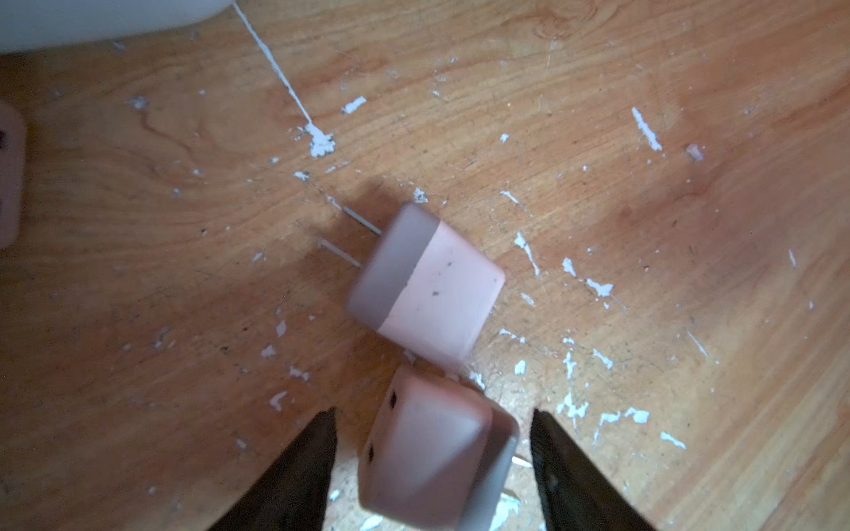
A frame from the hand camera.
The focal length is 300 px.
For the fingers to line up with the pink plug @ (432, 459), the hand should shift 0.1 centimeters right.
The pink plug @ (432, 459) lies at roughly 9.4 centimeters from the camera.
